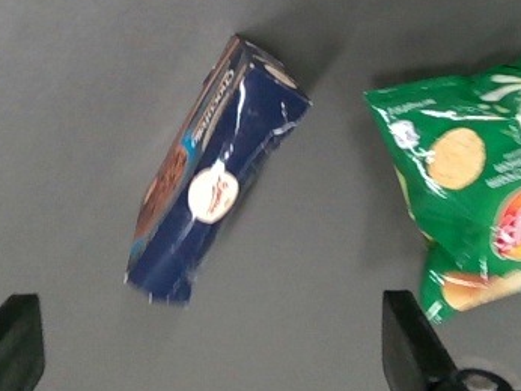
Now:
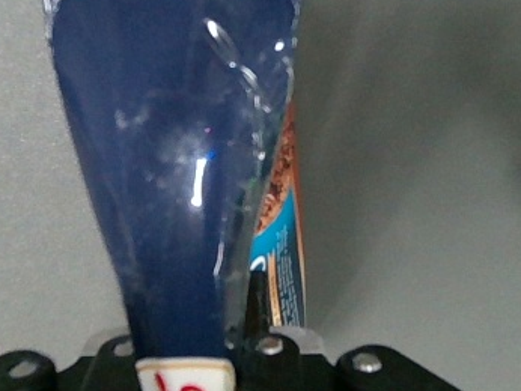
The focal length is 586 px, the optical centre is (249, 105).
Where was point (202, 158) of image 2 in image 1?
moved
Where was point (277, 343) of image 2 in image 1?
on the gripper
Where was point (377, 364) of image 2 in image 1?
on the gripper
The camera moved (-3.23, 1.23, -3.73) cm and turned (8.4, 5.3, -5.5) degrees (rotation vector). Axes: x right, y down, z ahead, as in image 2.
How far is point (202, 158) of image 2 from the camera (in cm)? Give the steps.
In image 1: it moved, so can't triangulate
Depth ≈ 9.6 cm
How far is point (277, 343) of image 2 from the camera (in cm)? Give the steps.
In image 1: it moves with the camera, so can't triangulate
Depth ≈ 11.5 cm
